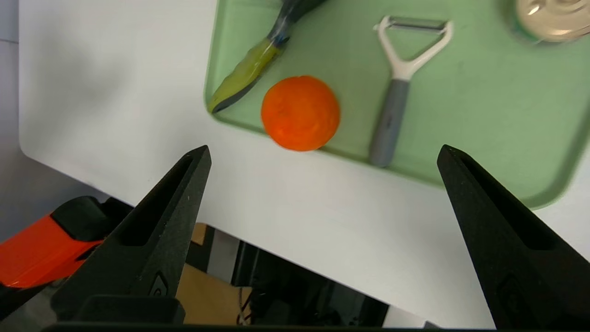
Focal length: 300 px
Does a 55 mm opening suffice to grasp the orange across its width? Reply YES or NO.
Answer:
NO
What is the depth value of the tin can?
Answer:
approx. 218 mm
